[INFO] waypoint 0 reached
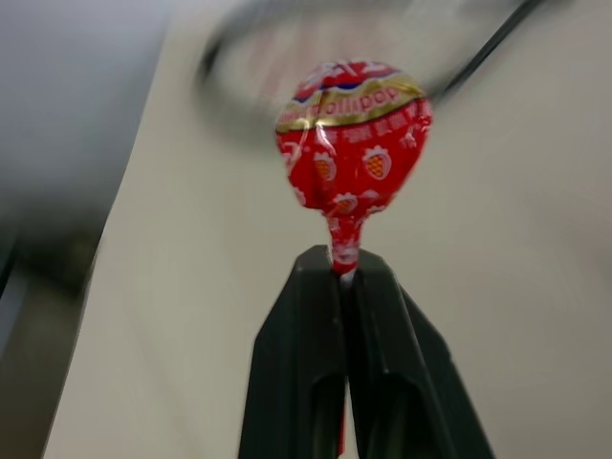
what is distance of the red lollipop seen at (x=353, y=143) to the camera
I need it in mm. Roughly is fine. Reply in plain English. Somewhere near 72 mm.
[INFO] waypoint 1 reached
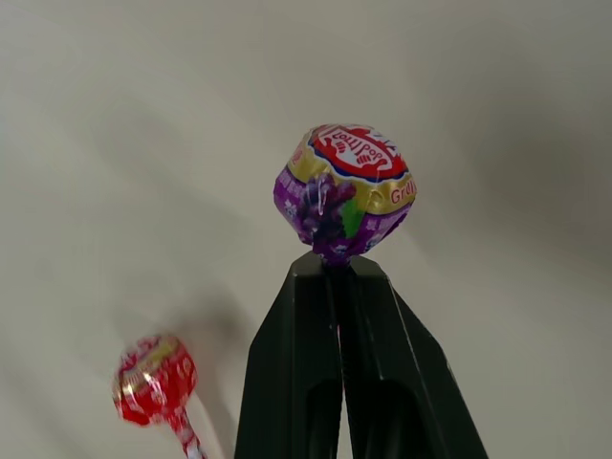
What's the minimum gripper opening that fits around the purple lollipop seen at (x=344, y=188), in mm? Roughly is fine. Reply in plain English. Something like 27 mm.
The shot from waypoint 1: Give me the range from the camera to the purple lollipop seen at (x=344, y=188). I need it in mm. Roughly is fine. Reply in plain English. 74 mm from the camera.
